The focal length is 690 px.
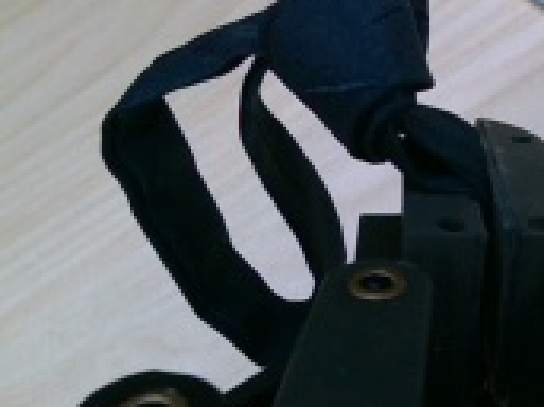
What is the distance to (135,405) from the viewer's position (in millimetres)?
67

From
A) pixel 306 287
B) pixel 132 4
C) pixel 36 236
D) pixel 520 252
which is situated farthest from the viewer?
pixel 132 4

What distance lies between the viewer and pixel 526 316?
8.1cm

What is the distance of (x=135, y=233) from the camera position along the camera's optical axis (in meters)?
0.25

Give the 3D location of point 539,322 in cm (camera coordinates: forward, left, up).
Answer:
(8.1, -3.3, -1.5)

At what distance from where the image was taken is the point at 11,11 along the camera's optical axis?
0.31 metres

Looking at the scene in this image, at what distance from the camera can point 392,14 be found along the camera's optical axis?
0.11 m

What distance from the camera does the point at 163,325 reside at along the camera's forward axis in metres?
0.24

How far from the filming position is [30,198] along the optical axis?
26.9cm

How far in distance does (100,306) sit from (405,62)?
0.17 meters

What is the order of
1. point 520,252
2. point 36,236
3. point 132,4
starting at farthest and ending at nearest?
point 132,4 → point 36,236 → point 520,252

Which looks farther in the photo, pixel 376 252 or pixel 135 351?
pixel 135 351

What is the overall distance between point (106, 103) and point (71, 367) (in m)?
0.10

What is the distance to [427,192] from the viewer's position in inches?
3.92

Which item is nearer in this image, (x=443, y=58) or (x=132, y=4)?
(x=443, y=58)

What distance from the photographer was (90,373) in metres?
0.24

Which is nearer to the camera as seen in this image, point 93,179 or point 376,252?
point 376,252

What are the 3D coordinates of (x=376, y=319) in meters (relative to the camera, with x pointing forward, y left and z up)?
(0.071, -0.011, -0.012)

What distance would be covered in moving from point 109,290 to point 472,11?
0.530ft

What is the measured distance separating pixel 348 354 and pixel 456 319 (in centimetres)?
2.5

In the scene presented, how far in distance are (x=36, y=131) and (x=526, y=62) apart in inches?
7.19

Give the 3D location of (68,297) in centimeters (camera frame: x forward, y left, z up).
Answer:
(25.0, 6.5, -3.1)
